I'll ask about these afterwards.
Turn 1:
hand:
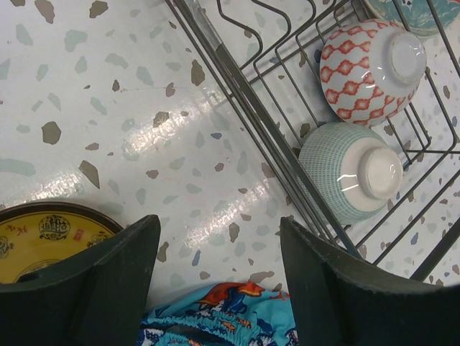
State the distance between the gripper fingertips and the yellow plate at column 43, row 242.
about 17.3 cm
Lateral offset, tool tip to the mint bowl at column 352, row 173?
right by 11.7 cm
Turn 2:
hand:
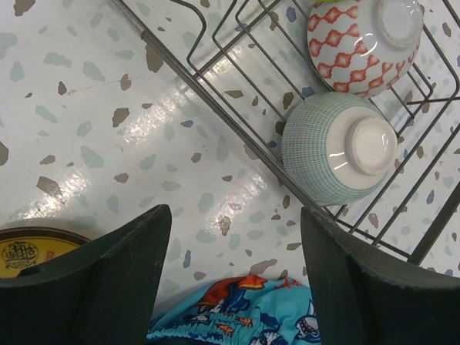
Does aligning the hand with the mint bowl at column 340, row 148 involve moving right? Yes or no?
yes
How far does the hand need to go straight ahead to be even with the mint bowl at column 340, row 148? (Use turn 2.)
about 9.2 cm
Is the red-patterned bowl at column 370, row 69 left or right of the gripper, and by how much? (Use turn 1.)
right by 14.0 cm
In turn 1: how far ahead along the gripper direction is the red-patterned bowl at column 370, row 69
about 17.2 cm
